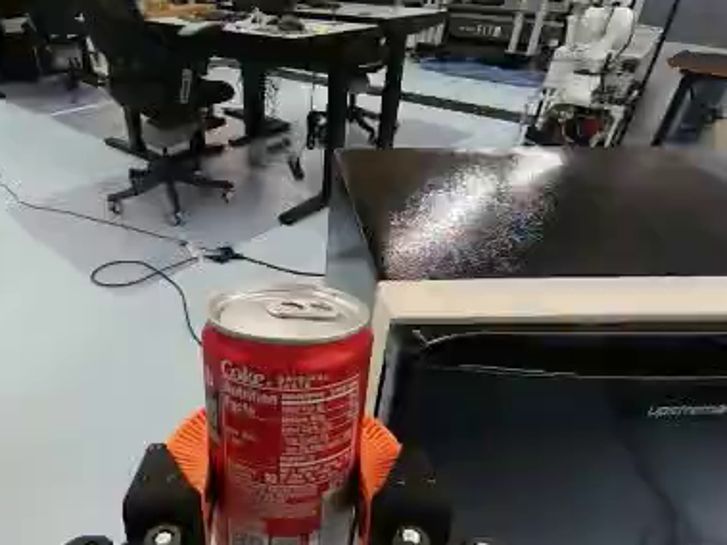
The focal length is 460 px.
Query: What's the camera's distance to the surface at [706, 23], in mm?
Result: 3115mm
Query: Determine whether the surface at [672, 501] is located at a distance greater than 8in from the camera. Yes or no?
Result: yes
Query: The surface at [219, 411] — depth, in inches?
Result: 5.4in
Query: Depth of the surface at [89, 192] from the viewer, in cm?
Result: 236.4cm
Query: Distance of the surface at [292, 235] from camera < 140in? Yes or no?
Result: yes
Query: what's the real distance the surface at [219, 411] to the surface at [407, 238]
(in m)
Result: 0.355m
